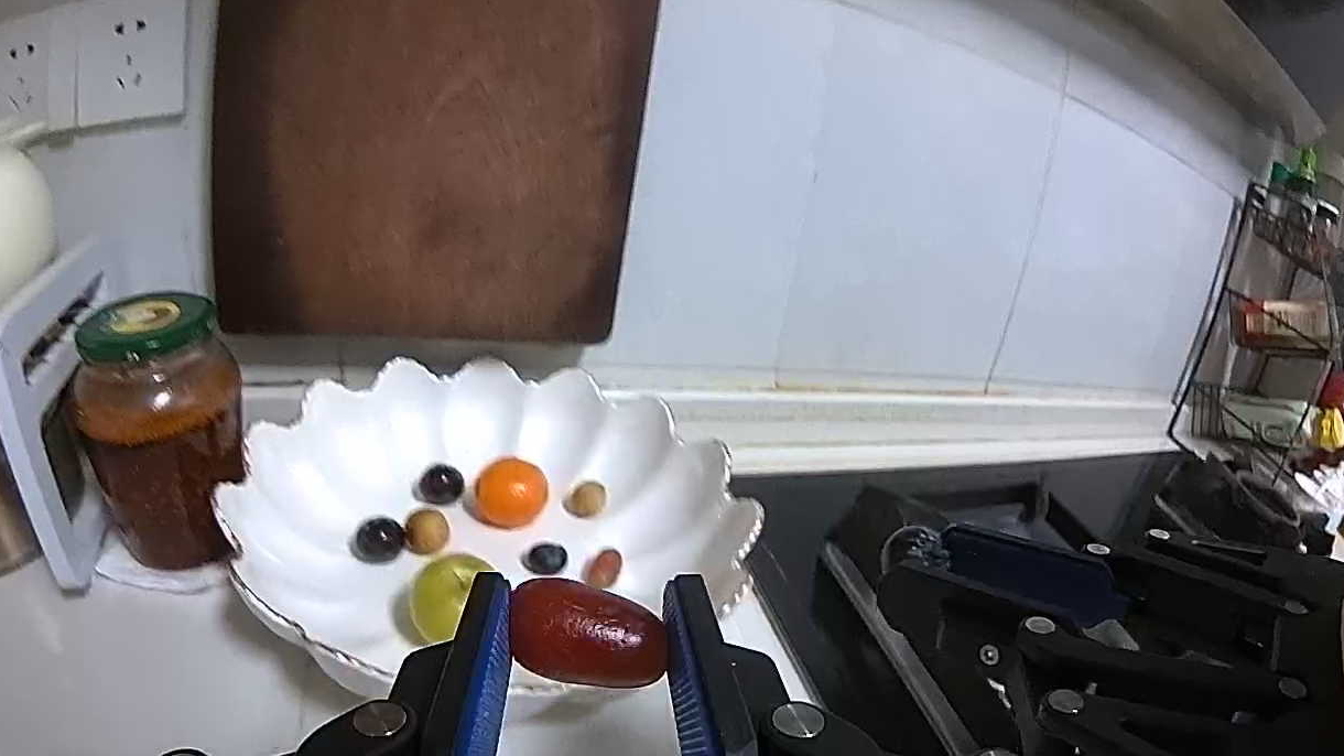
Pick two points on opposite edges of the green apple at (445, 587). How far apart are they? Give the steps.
Real size ≈ 4.4 cm
Endpoints: (417, 633), (467, 553)
Size in the image = √((467 − 417)² + (633 − 553)²) = 94 px
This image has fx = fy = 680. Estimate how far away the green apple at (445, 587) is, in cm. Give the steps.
Depth = focal length × real size / size in the image = 680 × 4.4 / 94 = 31.8 cm
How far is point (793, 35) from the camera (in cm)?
39.8
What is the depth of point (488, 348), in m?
0.473
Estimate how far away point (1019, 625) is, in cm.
11.7
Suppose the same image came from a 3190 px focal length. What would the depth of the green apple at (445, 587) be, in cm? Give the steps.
Depth = focal length × real size / size in the image = 3190 × 4.4 / 94 = 149.3 cm
